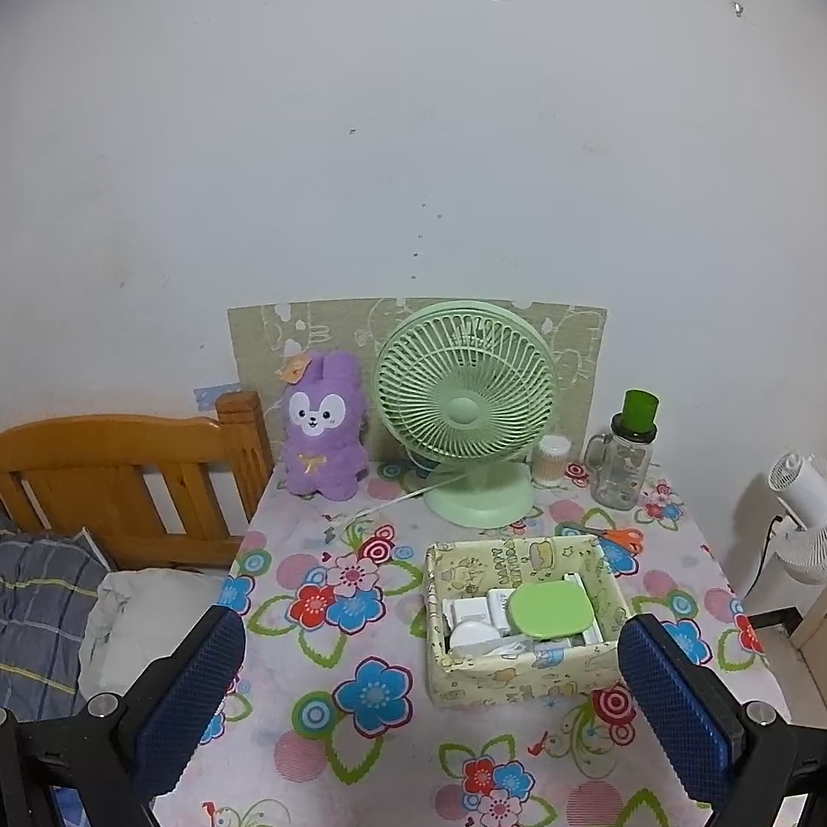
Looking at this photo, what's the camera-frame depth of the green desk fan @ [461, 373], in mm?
It's 465 millimetres away.
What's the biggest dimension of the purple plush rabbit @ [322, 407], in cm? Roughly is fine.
Somewhere around 22 centimetres.
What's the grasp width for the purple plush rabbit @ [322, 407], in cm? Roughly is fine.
I'd put it at 12 centimetres.
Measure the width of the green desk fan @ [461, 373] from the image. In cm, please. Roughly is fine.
Around 21 centimetres, I'd say.
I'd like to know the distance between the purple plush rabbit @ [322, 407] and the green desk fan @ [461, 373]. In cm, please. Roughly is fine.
Roughly 26 centimetres in a straight line.
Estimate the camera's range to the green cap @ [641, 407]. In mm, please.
The camera is 581 millimetres from the green cap @ [641, 407].
